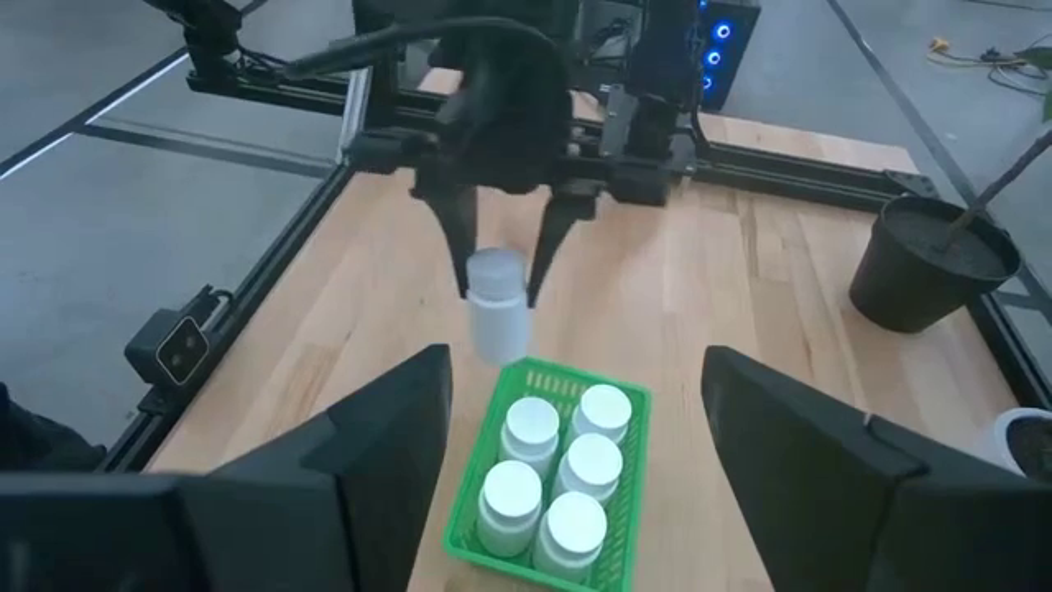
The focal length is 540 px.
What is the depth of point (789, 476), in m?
0.08
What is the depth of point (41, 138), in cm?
203.1
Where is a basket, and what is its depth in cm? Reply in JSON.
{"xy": [543, 379], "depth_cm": 42.0}
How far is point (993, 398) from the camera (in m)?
0.50
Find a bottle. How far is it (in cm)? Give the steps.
Location: (510, 495)
Opposite edges: (478, 506), (539, 510)
Size in pixels = sqrt((539 - 478)^2 + (510 - 506)^2) = 61 px
Physical size: about 3.8 cm
Distance = focal length * physical size / size in pixels = 540 * 3.8 / 61 = 33.6 cm
